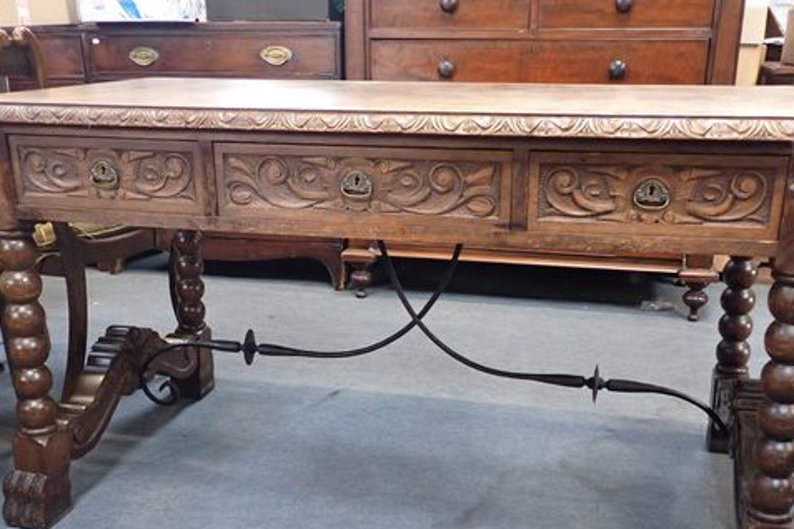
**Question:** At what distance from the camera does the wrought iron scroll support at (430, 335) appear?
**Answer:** 2.38 m, roughly.

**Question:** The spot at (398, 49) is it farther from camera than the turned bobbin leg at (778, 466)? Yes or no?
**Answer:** yes

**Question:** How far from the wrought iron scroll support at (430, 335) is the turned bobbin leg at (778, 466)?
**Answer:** I get 0.71 m.

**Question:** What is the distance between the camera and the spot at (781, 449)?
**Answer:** Somewhere near 1.89 m.

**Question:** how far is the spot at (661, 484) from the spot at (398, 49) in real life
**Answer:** ~1.47 m

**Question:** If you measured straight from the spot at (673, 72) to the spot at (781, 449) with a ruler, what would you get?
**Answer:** That's roughly 1.51 m.

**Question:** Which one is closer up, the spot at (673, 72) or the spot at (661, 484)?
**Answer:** The spot at (661, 484) is closest.

